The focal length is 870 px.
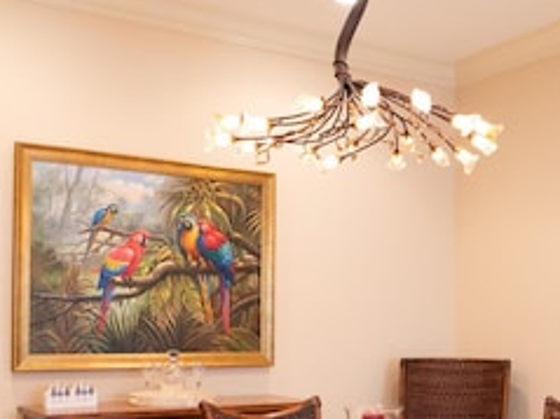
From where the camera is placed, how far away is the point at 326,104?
271cm

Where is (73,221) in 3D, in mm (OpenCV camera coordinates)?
(-932, 65, 4092)

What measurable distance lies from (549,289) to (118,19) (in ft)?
8.41

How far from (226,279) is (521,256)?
5.39ft

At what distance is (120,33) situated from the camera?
172 inches

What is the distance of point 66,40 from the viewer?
423 cm

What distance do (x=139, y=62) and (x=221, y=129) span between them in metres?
1.79

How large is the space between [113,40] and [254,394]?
185 cm

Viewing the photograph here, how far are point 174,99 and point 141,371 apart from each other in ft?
4.40

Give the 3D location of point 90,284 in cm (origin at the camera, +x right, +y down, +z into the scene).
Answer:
(-87, 36, 410)

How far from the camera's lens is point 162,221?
4.31 meters

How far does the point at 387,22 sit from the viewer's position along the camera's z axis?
15.2 feet

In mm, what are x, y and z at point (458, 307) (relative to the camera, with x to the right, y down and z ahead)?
(1083, 598, 5191)

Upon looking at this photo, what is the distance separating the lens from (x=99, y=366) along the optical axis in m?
4.06

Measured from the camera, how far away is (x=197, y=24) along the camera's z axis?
451cm

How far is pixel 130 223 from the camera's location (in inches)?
166

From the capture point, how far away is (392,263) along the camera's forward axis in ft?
16.4

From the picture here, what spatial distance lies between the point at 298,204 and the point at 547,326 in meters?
1.49
